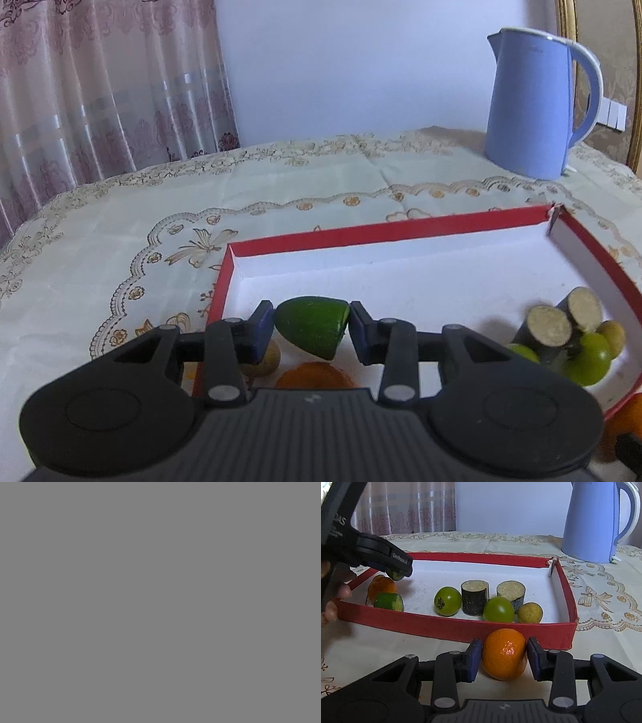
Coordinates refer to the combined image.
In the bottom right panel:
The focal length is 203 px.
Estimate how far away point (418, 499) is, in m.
1.10
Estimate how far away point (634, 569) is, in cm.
44.7
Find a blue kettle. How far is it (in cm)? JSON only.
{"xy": [598, 516], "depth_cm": 42.8}
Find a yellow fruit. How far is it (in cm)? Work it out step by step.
Position in the image: (530, 612)
Opposite edges: (517, 612), (543, 612)
Size in the image = 543 - 517 = 26 px
Physical size ~ 2.9 cm
Distance from the camera = focal length * physical size / size in the image = 203 * 2.9 / 26 = 22.6 cm
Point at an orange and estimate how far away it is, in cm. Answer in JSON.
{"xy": [504, 654], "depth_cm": 14.9}
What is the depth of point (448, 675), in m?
0.07
